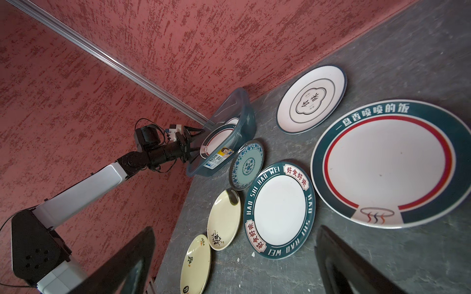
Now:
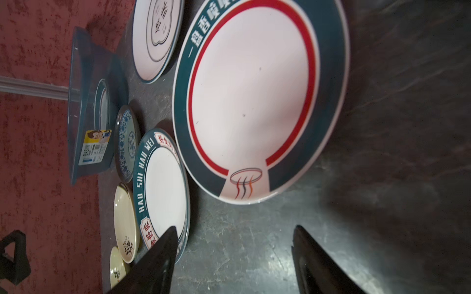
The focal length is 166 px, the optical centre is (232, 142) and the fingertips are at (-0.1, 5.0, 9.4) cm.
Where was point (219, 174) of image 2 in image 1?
[349, 205]
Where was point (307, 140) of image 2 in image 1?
[439, 202]
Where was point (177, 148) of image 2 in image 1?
[310, 179]
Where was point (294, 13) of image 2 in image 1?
[436, 132]
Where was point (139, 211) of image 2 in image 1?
[246, 213]
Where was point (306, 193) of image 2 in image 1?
[432, 237]
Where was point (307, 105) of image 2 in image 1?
[442, 183]
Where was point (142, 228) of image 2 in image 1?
[246, 226]
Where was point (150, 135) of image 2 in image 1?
[279, 164]
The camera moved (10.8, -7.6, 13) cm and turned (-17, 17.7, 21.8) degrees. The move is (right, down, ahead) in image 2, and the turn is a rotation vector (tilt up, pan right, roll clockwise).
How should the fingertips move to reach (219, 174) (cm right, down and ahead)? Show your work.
Match in image 1: (349, 205)
Lens distortion: small
Without the rotation = (349, 205) rotated by (17, -17.7, -21.8) degrees = (286, 118)
Disparity in x = 286 - 219 = 67 px
Pixels from centre = 286 - 232 = 54 px
Depth = (focal length * move right - pixels from centre * move ahead) / disparity = (166 * 10.8 - 54 * 13) / 67 = (1792.8 - 702) / 67 = 1090.8 / 67 = 16.3 cm
Right of the camera ~ -1.3 cm
Down from the camera ~ 2.9 cm
Offset = (right, down, depth) - fingertips = (-1.3, 2.9, 16.3) - (-0.1, 5.0, 9.4) = (-1.2, -2.1, 6.9) cm
Would the fingertips close on that exact spot? no
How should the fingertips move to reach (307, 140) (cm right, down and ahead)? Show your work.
Match in image 1: (439, 202)
Lens distortion: small, but non-square pixels can throw off triangulation
Estimated depth ~ 10.3 cm
Right of the camera = (x - centre x) * depth / focal length = (307 - 232) * 10.3 / 166 = 4.7 cm
Down from the camera = (y - centre y) * depth / focal length = (140 - 142) * 10.3 / 166 = -0.1 cm
Offset = (right, down, depth) - fingertips = (4.7, -0.1, 10.3) - (-0.1, 5.0, 9.4) = (4.8, -5.1, 0.9) cm
Would the fingertips close on that exact spot? no
